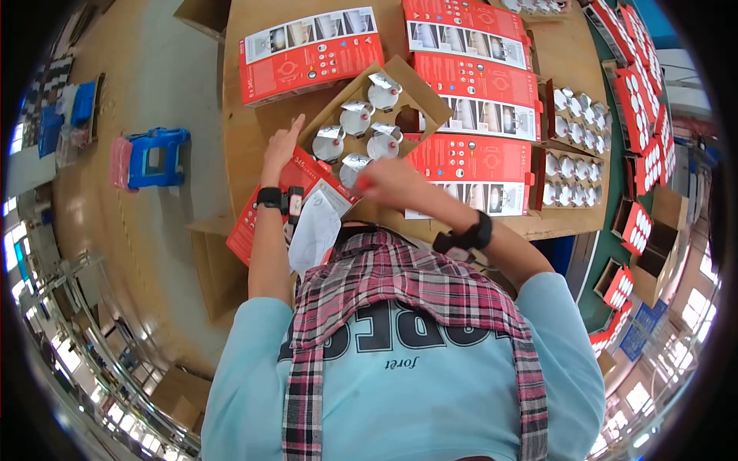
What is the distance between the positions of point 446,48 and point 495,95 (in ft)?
0.485

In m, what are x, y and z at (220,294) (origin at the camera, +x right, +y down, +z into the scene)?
(-0.802, 0.407, 1.092)

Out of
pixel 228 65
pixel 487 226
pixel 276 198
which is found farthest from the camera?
pixel 228 65

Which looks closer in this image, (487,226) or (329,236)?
(487,226)

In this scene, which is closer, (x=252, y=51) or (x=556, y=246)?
(x=252, y=51)

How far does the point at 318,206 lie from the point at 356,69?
28.8cm

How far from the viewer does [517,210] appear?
48.1 cm

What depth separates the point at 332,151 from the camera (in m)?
0.451

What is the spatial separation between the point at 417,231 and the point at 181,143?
4.656ft

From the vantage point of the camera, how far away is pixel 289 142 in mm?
405

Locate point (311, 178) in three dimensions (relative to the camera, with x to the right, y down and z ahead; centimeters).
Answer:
(-10.3, -8.3, 44.4)

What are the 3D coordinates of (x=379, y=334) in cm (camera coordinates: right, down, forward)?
(1.2, 9.3, 17.8)

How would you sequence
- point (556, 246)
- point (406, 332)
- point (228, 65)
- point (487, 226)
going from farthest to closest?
point (556, 246)
point (228, 65)
point (487, 226)
point (406, 332)

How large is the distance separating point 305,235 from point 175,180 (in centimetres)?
134.0

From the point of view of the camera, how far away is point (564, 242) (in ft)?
3.308

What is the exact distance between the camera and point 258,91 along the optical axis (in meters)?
0.410

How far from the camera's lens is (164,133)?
906mm

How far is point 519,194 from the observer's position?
18.61 inches

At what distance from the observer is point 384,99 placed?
0.416m

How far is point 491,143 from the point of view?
44.4 centimetres

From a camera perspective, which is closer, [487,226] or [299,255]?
[487,226]

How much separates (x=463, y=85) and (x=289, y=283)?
51.1cm

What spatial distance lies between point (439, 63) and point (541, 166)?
360mm
